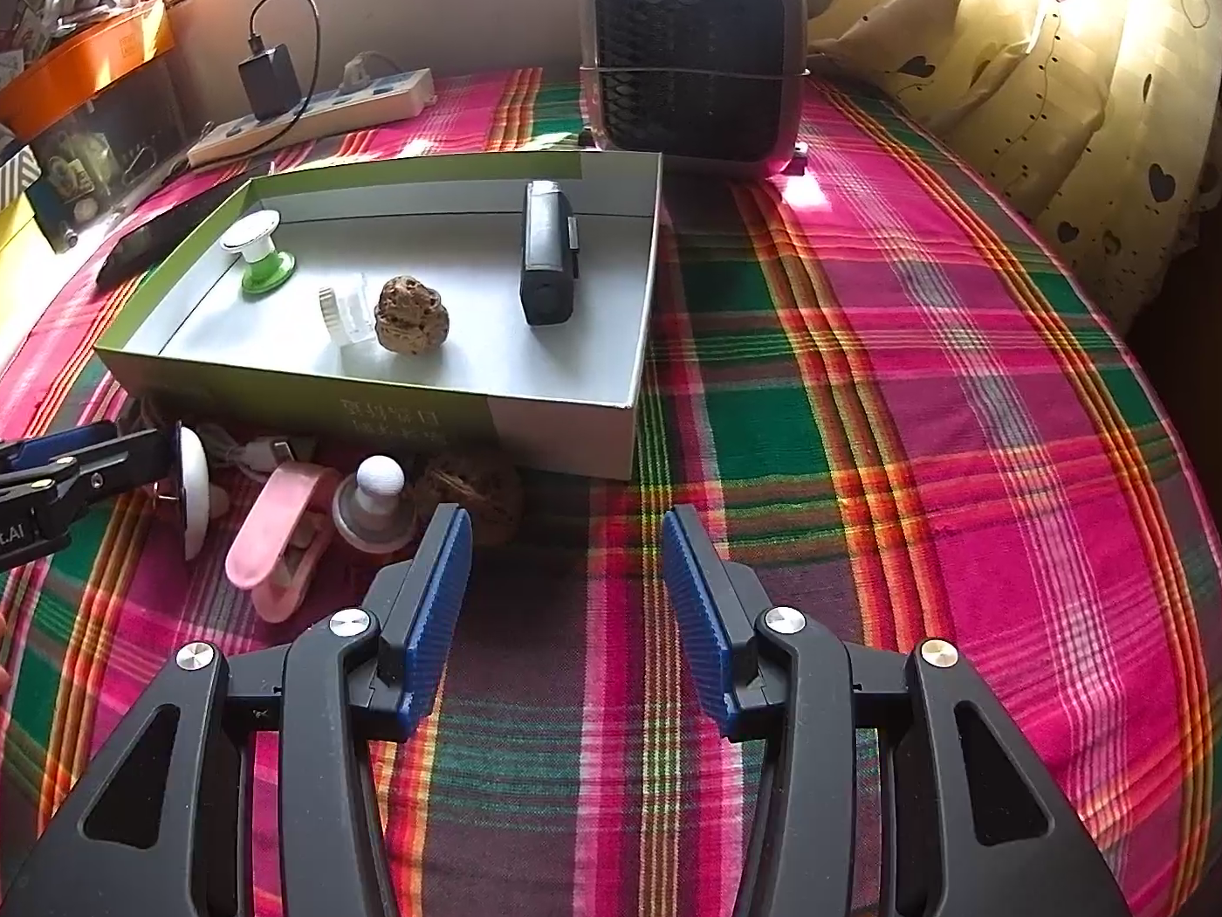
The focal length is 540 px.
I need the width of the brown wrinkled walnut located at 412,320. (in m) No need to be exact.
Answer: Roughly 0.03 meters.
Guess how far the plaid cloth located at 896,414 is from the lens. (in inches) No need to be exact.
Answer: The plaid cloth located at 896,414 sits about 6 inches away.
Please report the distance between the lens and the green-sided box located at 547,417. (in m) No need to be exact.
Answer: It's about 0.14 meters away.
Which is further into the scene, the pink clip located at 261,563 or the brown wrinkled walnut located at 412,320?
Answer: It would be the brown wrinkled walnut.
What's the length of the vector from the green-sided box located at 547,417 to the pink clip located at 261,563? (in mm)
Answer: 88 millimeters or so.
